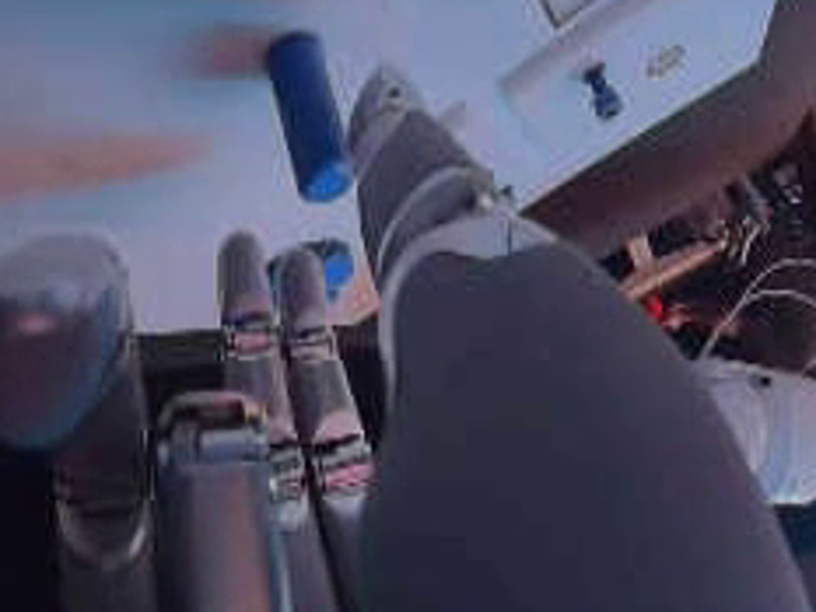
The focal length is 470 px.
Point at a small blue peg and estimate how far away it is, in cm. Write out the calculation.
Pixel: (309, 113)
Edge pixels: (287, 32), (332, 201)
Span in the image = sqrt((332 - 287)^2 + (201 - 32)^2) = 175 px
Real span: about 4.5 cm
Depth = focal length * real span / span in the image = 470 * 4.5 / 175 = 12.1 cm
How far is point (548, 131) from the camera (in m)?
0.249
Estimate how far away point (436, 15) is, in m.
0.147
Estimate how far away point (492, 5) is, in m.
0.152
